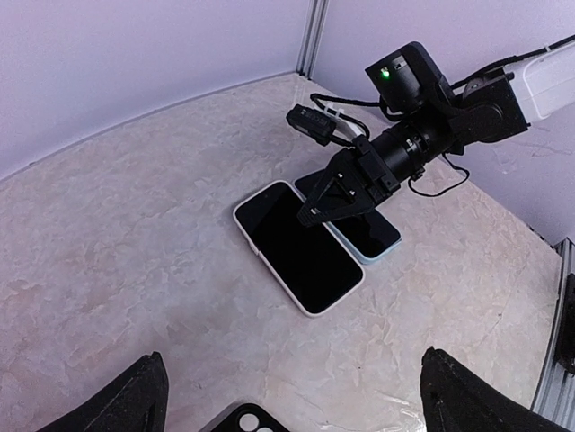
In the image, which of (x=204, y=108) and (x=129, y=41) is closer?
(x=129, y=41)

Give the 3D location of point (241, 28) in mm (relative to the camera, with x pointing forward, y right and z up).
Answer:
(547, -93, 370)

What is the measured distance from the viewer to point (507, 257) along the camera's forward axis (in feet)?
1.34

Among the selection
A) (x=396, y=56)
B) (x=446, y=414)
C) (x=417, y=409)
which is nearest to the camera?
(x=446, y=414)

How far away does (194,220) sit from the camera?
35.9 centimetres

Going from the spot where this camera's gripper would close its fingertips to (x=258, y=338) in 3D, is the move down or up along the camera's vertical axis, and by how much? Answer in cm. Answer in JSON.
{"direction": "down", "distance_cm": 6.2}

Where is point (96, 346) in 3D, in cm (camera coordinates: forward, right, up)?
(23.9, -17.7, -12.0)

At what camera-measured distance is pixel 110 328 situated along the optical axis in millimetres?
255

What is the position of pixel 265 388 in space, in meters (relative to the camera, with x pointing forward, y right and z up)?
(0.248, -0.020, -0.149)

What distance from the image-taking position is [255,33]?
22.85 inches

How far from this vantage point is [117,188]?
373 millimetres

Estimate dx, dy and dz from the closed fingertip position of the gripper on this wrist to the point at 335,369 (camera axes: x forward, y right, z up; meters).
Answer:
(0.175, 0.042, -0.090)

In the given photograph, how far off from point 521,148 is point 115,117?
2.457ft

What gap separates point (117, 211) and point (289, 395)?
282 millimetres

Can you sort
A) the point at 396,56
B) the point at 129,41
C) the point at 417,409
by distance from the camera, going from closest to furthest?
1. the point at 417,409
2. the point at 396,56
3. the point at 129,41

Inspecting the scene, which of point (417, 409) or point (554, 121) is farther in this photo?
point (554, 121)

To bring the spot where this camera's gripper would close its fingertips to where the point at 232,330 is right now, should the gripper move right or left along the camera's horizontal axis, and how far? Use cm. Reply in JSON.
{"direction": "left", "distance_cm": 5.4}

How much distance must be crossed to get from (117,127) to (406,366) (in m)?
0.56

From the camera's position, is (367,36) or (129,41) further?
(367,36)

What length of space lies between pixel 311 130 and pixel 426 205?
230 millimetres

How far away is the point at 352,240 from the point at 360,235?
0.01 metres

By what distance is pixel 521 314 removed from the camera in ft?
1.11

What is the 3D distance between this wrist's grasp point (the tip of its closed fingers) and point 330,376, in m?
0.20

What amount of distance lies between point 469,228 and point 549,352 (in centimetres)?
22.8

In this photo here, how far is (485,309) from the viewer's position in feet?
1.11

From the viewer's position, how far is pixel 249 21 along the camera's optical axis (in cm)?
54.7

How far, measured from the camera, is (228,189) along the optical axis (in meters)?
0.40
